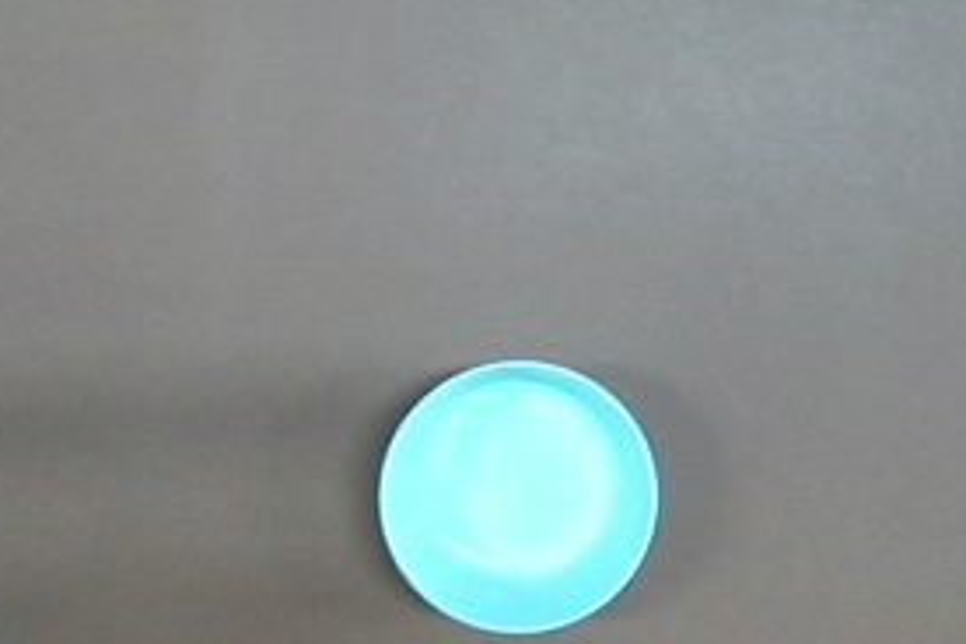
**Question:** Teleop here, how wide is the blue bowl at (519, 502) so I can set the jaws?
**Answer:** 4.9 in wide.

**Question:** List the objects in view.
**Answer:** A light blue bowl.

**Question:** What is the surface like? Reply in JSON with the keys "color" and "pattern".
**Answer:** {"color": "gray", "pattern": "plain"}

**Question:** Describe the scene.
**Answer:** A round, light blue bowl sits on a plain gray surface, seen from above. It is near the bottom of the view, with soft shadows around it. The rest of the surface is empty.

